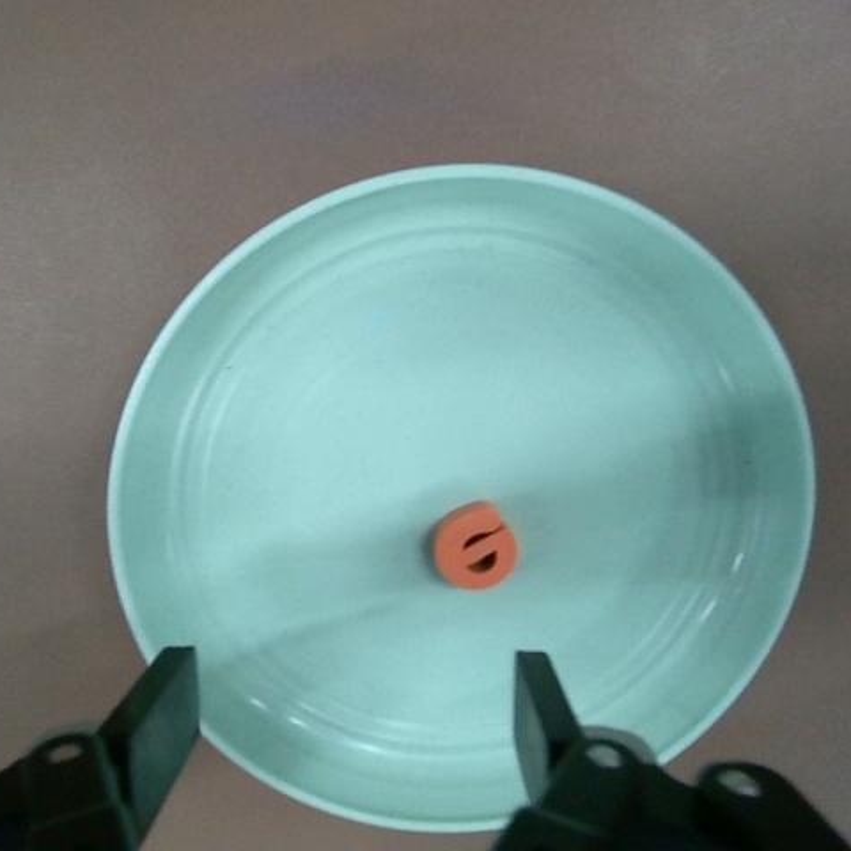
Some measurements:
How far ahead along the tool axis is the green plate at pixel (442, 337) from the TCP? 4.6 cm or so.
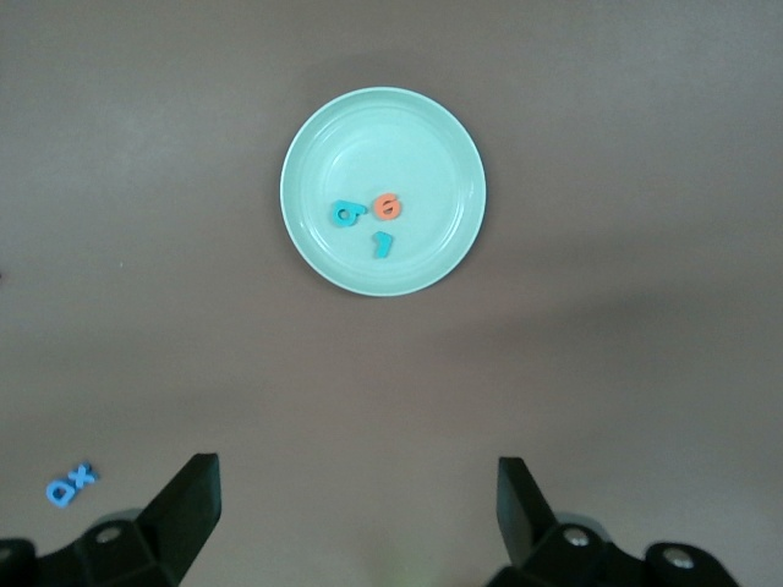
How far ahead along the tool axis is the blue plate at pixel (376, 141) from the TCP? 32.2 cm or so.
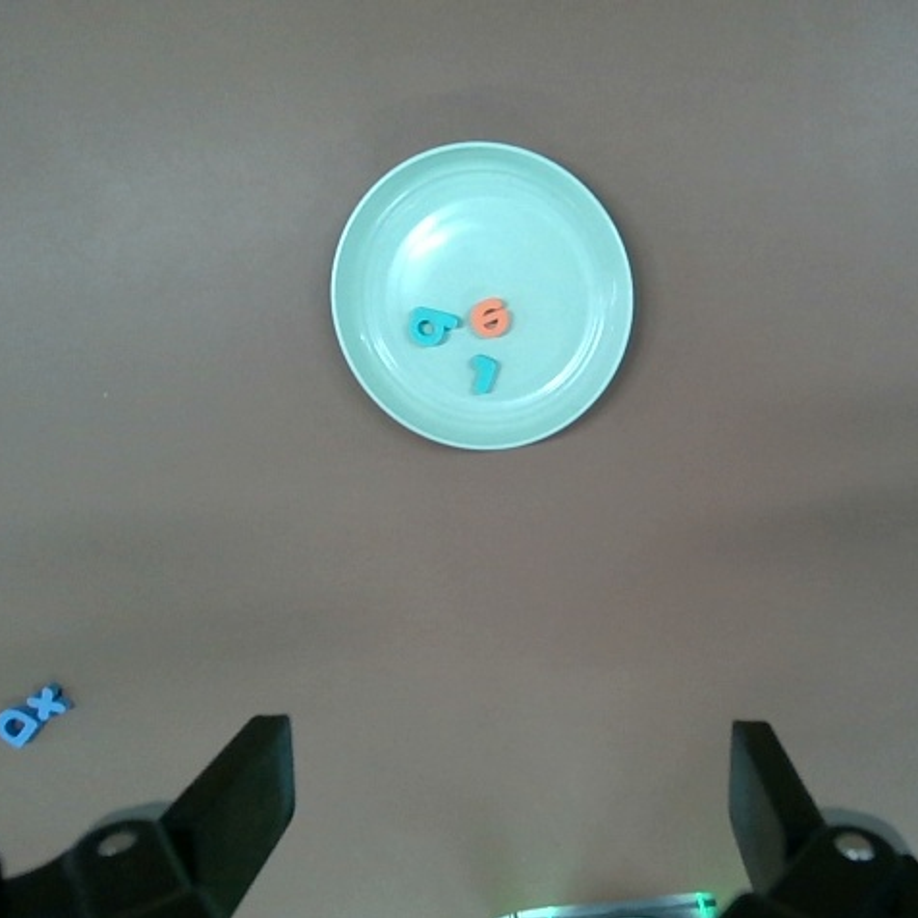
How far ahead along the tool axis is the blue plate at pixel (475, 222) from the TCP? 35.8 cm or so.
